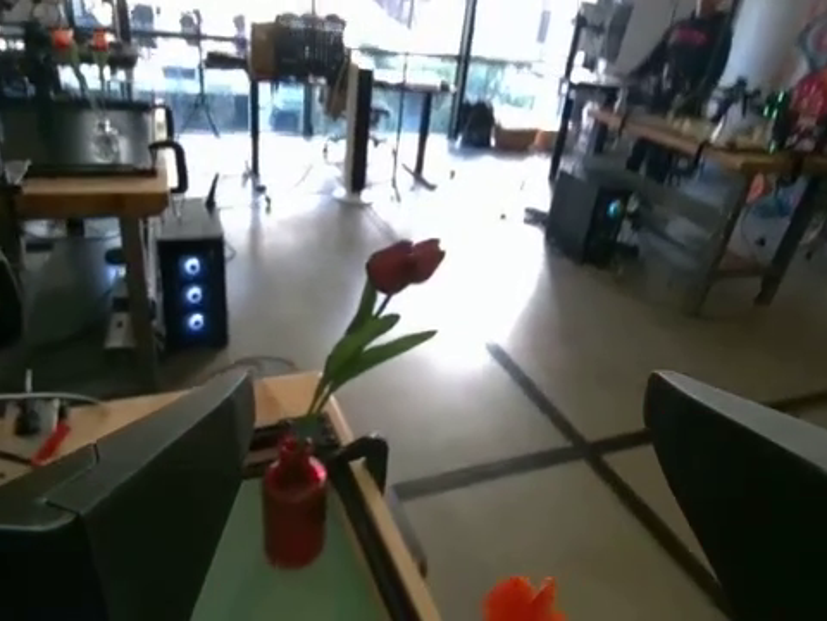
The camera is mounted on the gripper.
fingertips—the vase at (x=293, y=489) distance?
Approx. 0.426 m.
